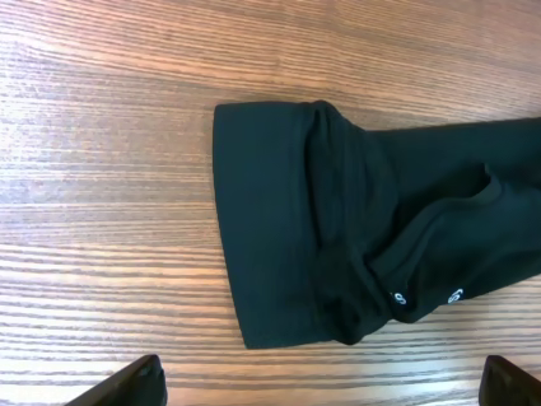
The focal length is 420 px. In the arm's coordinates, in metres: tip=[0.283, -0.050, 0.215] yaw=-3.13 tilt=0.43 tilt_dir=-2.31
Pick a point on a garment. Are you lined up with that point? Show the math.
Garment: pixel (383, 223)
Going straight down, the gripper lands at: (234, 233)
Offset right in the image ≈ 0.118 m
Offset up in the image ≈ 0.004 m
Image right, in the arm's axes = (cos(yaw), sin(yaw)) = (cos(-3.13), sin(-3.13)) = (-1.000, -0.012)
Image up, in the arm's axes = (-sin(yaw), cos(yaw)) = (0.012, -1.000)
Move = offset right × image right + offset up × image up = 0.118 × (-1.000, -0.012) + 0.004 × (0.012, -1.000) = (-0.118, -0.005) m
Goal = tip + move = (0.283, -0.050) + (-0.118, -0.005) = (0.165, -0.055) m
Distance to move = √((-0.118)² + (-0.005)²) = 0.118 m
Lined up (within 0.02 m)? 0.118 ≥ 0.02, so no
